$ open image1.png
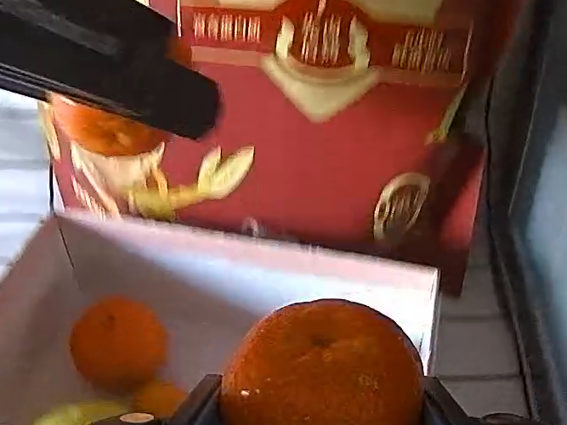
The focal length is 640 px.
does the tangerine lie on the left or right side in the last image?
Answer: left
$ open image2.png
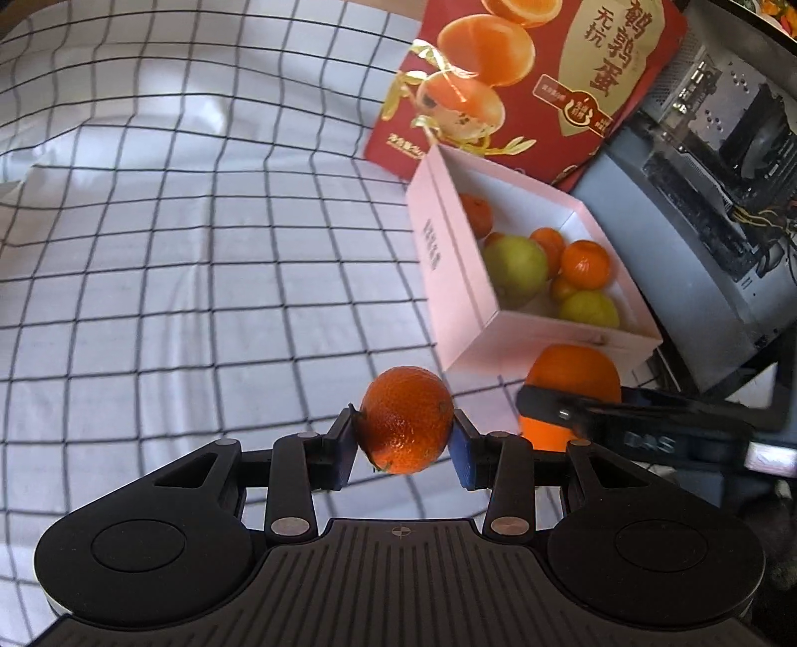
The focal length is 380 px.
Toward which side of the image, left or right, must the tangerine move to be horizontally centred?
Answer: left
